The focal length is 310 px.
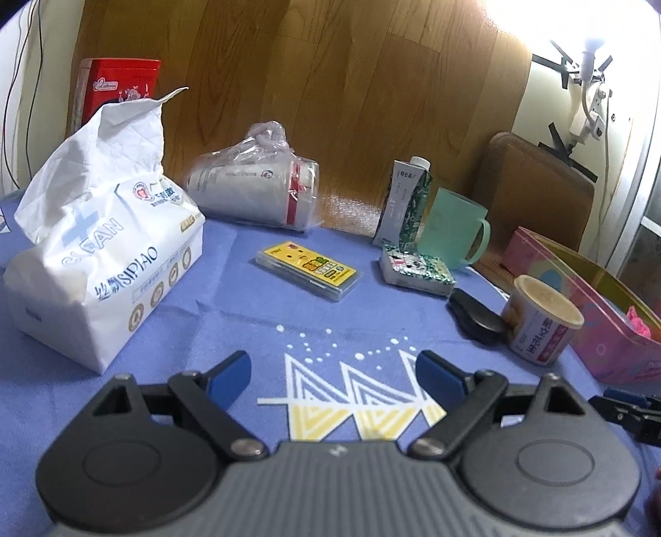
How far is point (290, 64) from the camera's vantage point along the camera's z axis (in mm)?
343

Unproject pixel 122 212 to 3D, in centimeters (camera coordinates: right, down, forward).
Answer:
(-12.6, -4.0, 14.5)

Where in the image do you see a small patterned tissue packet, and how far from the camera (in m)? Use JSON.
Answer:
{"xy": [417, 269], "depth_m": 0.300}

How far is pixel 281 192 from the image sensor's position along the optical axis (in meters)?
0.330

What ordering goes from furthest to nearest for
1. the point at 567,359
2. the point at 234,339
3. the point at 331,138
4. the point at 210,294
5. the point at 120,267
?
the point at 331,138, the point at 567,359, the point at 210,294, the point at 234,339, the point at 120,267

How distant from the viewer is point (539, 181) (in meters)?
0.449

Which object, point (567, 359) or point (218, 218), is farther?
point (218, 218)

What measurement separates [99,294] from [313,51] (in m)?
0.403

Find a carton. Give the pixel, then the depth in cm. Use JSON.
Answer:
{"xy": [405, 203], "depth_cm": 37.1}

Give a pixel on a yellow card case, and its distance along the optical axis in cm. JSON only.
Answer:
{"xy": [308, 271], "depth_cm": 25.9}

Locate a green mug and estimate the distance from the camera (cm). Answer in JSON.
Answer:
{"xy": [455, 227], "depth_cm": 38.5}

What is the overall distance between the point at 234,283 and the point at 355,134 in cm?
30.2

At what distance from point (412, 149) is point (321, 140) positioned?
141 mm

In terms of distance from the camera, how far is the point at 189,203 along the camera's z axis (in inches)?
8.33

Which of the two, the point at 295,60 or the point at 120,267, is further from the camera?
the point at 295,60

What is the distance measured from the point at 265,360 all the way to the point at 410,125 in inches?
15.74

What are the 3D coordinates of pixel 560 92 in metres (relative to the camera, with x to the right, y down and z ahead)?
(0.429, -0.361, 0.383)

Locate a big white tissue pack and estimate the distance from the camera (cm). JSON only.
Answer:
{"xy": [103, 264], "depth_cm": 12.0}

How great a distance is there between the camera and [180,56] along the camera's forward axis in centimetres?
30.3

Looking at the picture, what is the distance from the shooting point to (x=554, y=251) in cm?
47.9

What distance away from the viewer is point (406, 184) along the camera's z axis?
363mm

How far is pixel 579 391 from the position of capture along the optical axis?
208mm
